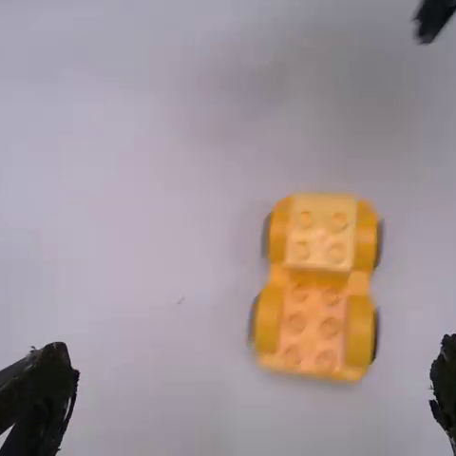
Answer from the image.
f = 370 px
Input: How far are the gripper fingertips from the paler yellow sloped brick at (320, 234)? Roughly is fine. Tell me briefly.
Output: Around 10cm to the paler yellow sloped brick at (320, 234).
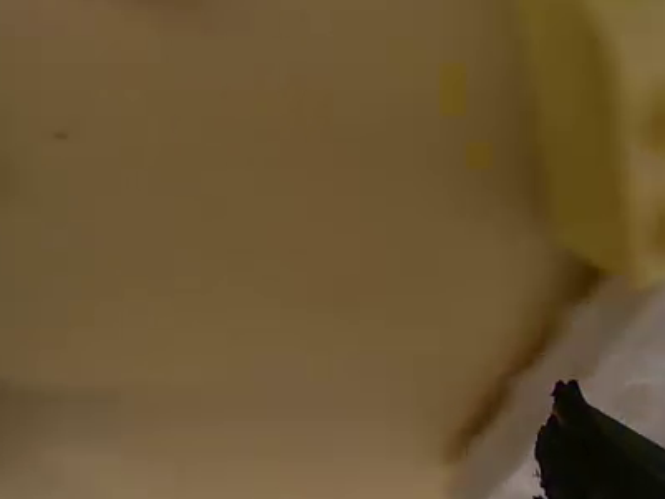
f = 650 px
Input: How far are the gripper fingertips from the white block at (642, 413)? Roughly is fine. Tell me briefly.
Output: Around 7cm to the white block at (642, 413).
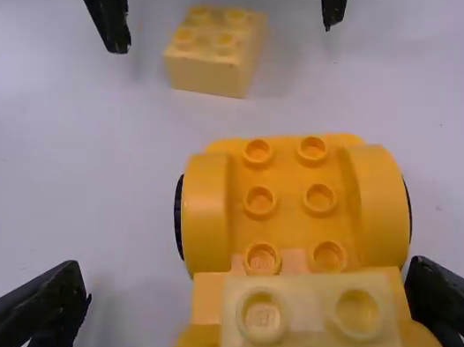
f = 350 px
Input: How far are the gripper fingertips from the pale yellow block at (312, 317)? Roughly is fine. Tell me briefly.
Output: Around 4cm to the pale yellow block at (312, 317).
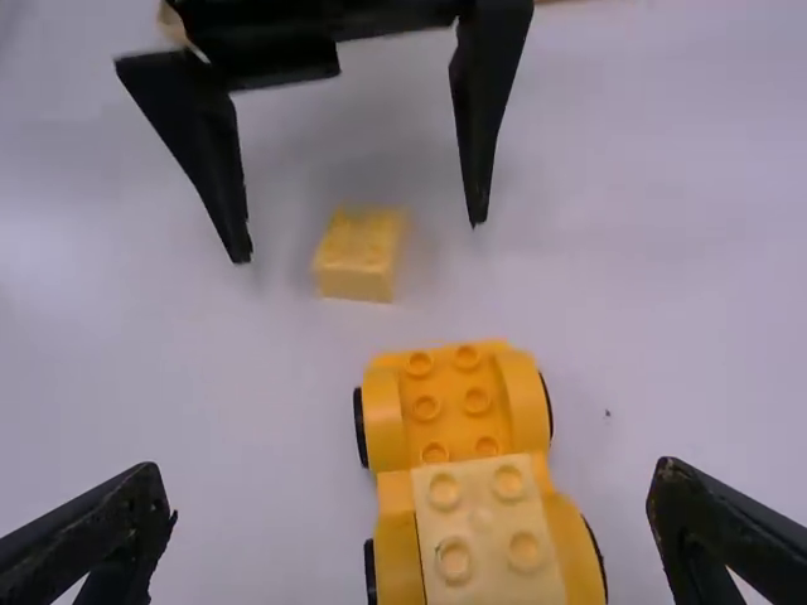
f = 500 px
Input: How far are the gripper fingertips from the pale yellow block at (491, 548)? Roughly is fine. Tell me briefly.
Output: Around 3cm to the pale yellow block at (491, 548).
